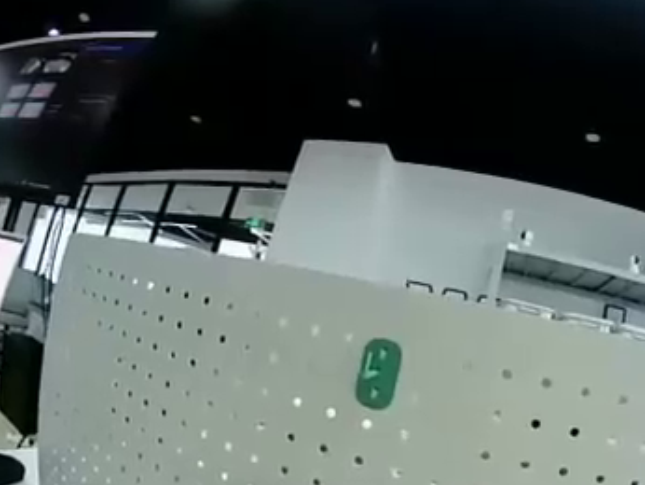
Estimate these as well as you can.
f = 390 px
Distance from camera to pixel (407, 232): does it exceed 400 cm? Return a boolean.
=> false
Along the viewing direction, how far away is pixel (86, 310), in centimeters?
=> 38.8
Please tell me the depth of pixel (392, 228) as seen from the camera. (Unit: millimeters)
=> 2897
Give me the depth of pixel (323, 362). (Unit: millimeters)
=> 254
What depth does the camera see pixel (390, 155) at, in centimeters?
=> 314.8
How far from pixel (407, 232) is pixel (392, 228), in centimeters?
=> 11.7
